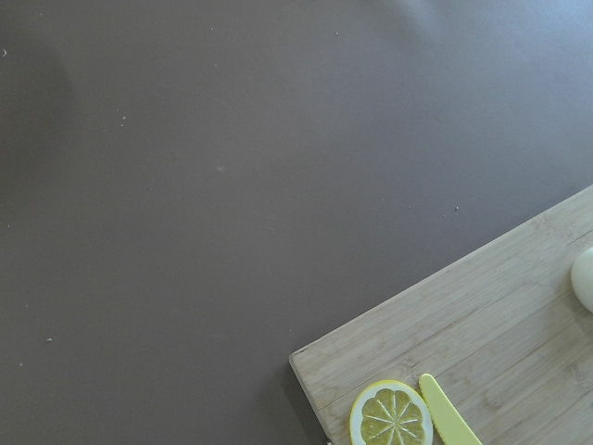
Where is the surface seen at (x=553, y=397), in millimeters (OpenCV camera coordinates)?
(192, 129, 322)

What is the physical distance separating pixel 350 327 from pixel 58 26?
1.219ft

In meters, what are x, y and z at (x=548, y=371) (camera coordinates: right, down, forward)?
(0.192, 0.111, 0.327)

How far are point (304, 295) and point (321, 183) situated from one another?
10.0 centimetres

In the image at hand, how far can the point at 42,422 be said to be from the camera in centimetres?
27.9

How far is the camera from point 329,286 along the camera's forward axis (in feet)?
1.121

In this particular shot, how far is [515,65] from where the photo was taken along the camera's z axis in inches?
18.21

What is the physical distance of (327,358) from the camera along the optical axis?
30.5 cm

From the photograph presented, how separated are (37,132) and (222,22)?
0.653ft

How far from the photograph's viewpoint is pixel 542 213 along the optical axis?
378mm

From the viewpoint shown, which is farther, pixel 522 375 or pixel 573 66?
pixel 573 66

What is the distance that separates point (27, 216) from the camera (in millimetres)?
326

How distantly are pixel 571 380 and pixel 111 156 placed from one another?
0.403 meters

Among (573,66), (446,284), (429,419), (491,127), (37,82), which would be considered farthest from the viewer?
(573,66)

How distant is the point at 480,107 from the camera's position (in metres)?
0.433

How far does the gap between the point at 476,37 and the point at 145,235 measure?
1.317 ft

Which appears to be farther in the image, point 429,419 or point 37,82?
point 37,82

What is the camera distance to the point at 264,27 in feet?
1.407

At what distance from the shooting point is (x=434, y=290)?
0.337 meters

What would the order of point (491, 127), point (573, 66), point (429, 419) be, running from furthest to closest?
point (573, 66), point (491, 127), point (429, 419)

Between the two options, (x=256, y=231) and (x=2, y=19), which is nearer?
(x=256, y=231)

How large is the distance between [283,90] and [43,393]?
30.8 centimetres

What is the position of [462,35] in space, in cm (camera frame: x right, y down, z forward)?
(18.0, -20.6, 46.7)
